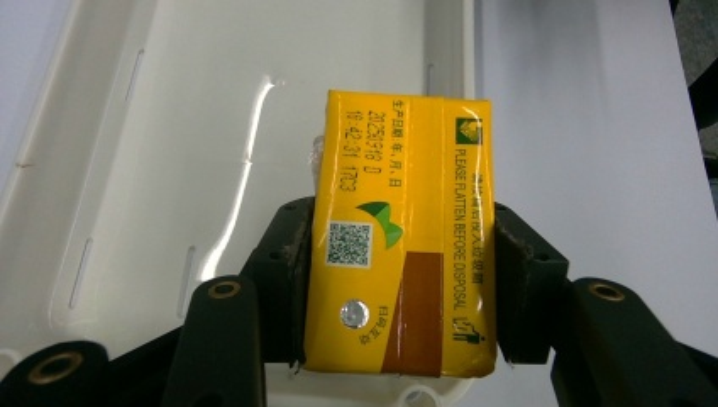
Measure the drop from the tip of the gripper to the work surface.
3.1 in
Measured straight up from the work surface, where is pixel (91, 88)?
0.7 in
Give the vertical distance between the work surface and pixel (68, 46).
1.4 in
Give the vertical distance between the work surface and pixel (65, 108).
1.1 in
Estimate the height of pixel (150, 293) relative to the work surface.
0.0 in
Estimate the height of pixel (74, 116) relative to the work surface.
0.9 in
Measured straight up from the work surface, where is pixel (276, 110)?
0.0 in
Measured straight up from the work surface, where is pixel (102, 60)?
0.6 in
